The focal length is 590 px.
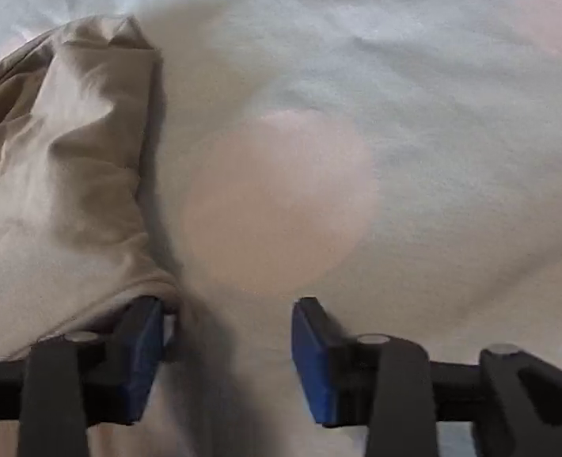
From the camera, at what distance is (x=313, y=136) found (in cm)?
21.1

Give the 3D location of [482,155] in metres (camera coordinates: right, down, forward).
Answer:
(0.067, -0.023, 0.188)

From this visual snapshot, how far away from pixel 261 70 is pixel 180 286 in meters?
0.10

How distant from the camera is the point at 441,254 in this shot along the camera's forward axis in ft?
0.57

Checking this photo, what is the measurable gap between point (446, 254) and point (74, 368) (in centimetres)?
12.1

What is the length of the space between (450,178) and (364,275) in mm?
44

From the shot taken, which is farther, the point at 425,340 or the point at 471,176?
the point at 471,176

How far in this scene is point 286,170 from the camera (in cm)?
20.6

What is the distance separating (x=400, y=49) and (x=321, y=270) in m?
0.10

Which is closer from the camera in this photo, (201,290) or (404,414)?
(404,414)

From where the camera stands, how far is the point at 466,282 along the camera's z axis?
0.544 feet

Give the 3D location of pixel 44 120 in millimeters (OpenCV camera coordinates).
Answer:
(-102, -45, 238)

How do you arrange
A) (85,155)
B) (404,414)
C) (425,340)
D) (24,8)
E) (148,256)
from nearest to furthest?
1. (404,414)
2. (425,340)
3. (148,256)
4. (85,155)
5. (24,8)

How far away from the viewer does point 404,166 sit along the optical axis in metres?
0.19

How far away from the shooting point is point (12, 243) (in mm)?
205

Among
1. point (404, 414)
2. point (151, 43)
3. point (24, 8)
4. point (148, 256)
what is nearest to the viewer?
point (404, 414)

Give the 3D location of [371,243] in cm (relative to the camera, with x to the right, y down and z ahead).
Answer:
(2.8, 0.5, 18.1)

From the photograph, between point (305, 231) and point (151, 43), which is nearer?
point (305, 231)

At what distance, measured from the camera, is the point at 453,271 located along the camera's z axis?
0.17 m

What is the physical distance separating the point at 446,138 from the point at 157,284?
0.11 m

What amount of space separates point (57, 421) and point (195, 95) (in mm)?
189

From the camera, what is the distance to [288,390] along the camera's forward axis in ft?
0.53

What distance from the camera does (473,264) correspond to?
16.8 centimetres
